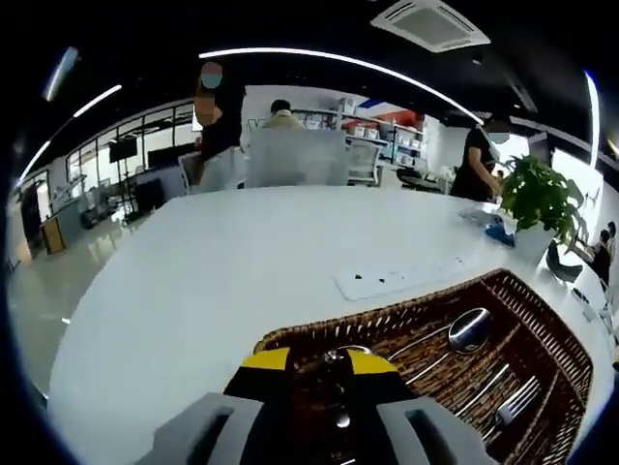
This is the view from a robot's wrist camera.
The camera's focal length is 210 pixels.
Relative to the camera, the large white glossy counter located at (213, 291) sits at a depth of 24.2 cm.
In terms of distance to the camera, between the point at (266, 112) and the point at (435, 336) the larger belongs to the point at (266, 112).
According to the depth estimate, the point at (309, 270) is 30.2 cm from the camera.
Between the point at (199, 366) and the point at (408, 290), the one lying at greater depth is the point at (408, 290).
